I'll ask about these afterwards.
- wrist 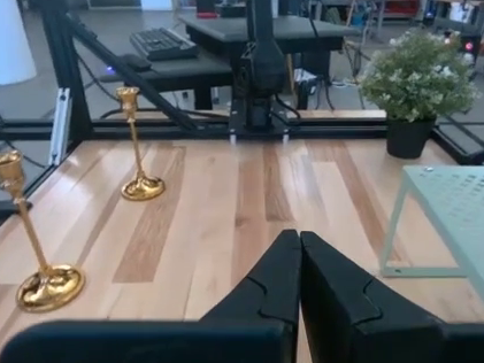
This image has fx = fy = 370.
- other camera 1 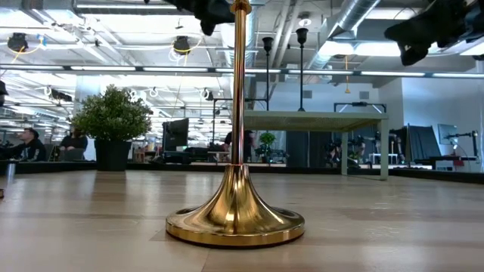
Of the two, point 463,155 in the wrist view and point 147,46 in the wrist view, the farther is point 147,46 in the wrist view.
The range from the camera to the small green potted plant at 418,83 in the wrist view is 557mm.
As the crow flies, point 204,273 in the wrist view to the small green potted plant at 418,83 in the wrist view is 425mm.
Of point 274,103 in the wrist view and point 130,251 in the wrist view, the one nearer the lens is point 130,251 in the wrist view.
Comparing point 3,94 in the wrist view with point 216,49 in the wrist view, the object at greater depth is point 3,94 in the wrist view.
